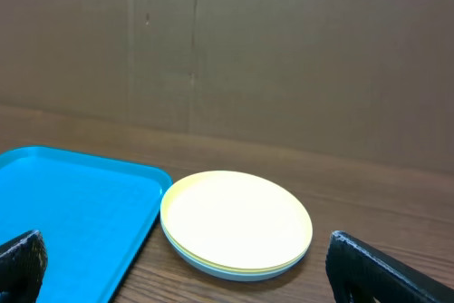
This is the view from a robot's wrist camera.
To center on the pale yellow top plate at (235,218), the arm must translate right.
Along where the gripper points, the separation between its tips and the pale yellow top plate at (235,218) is 0.236 m.
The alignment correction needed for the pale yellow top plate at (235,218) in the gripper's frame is 0.064 m right and 0.184 m down.
